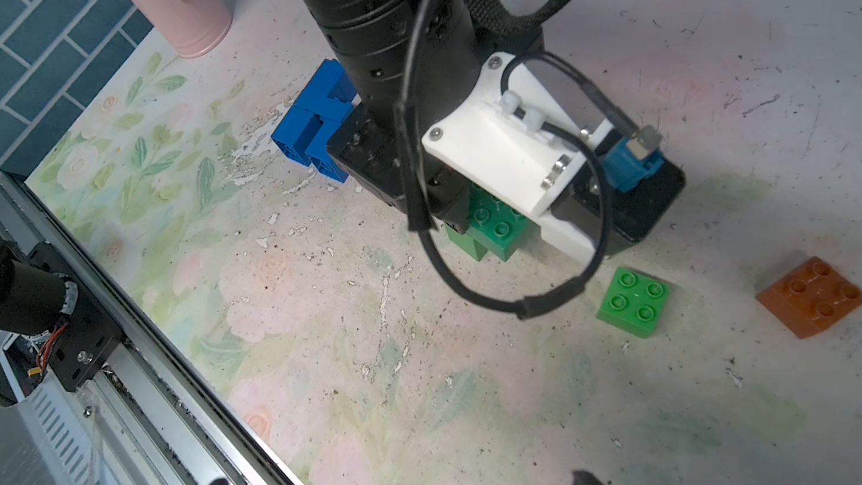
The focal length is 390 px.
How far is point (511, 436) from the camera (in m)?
0.26
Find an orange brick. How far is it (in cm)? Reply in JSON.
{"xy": [812, 298], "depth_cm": 22.4}
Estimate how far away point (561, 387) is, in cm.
26.2
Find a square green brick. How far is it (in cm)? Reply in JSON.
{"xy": [636, 295], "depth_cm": 25.2}
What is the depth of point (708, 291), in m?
0.25
